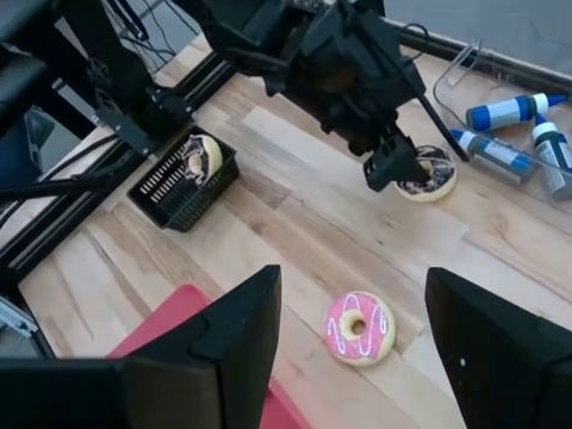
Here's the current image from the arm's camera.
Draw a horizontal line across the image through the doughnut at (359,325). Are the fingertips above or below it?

In the image, the fingertips are above the doughnut at (359,325).

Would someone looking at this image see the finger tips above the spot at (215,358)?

Yes.

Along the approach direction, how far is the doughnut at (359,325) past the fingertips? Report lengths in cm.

Looks like 27.6 cm.

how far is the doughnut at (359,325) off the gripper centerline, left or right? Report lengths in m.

0.035 m right or so.

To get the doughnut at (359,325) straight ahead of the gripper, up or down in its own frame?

Shift down.

